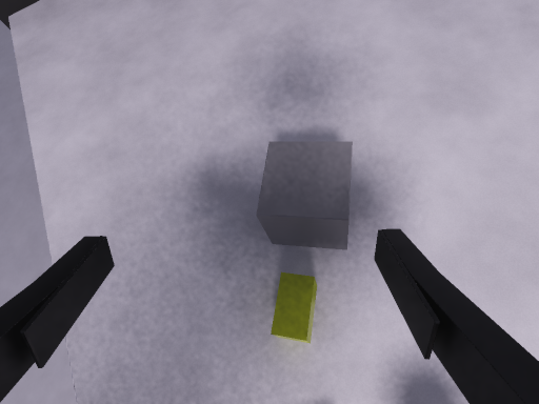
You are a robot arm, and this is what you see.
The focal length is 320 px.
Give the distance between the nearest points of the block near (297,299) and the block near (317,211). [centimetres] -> 2.5 centimetres
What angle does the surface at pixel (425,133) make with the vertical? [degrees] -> 90°
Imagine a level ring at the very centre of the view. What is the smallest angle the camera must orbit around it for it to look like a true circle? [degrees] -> 29°
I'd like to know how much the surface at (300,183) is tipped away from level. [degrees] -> 0°
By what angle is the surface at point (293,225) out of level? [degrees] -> 90°
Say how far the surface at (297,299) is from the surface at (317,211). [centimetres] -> 5.1 centimetres
